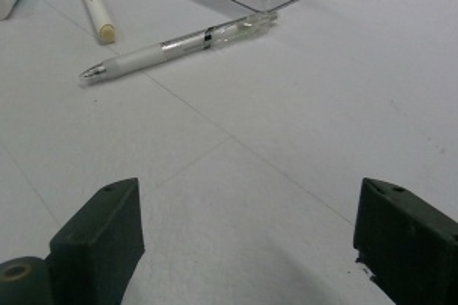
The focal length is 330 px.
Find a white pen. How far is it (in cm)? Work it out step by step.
Pixel: (219, 35)
Opposite edges: (79, 78), (275, 18)
Apparent size = sqrt((275 - 79)^2 + (78 - 18)^2) = 205 px
Physical size ≈ 14.7 cm
Distance = focal length * physical size / apparent size = 330 * 14.7 / 205 = 23.7 cm
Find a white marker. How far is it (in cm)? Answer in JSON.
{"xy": [100, 18], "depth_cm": 23.5}
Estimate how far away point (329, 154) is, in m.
0.168
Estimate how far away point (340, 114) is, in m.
0.186
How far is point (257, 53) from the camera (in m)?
0.224
